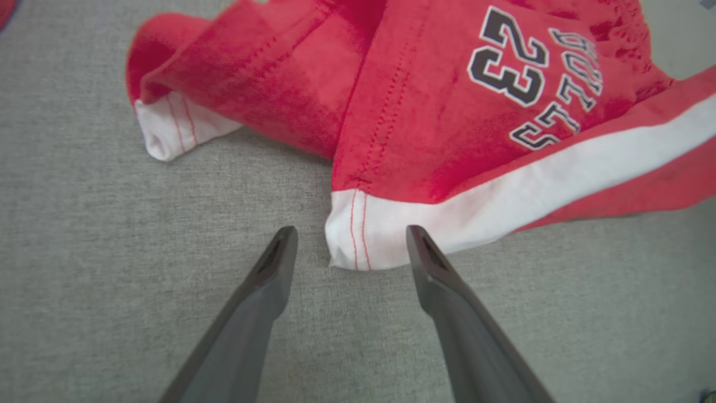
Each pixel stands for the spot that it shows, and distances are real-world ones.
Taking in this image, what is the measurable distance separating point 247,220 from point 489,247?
0.12m

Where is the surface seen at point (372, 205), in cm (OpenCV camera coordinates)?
(0.6, -0.4, 11.3)

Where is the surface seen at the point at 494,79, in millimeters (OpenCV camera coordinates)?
(55, -54, 109)

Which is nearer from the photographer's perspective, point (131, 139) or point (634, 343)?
point (131, 139)

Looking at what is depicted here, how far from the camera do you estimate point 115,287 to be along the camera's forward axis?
9.4cm

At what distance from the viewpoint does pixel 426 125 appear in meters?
0.11

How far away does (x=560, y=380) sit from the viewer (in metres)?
0.13

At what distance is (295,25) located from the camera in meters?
0.09

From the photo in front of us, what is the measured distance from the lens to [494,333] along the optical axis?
62 millimetres

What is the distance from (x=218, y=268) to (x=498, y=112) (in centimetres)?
12.7

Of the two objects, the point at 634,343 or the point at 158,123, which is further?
the point at 634,343

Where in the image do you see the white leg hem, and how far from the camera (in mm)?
[358,248], 109 mm

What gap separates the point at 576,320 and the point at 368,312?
0.386 feet

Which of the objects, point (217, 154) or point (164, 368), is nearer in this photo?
point (164, 368)

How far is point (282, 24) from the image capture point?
87 millimetres

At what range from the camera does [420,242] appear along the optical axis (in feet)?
0.31

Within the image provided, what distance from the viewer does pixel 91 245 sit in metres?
0.10

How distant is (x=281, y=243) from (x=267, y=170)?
38mm
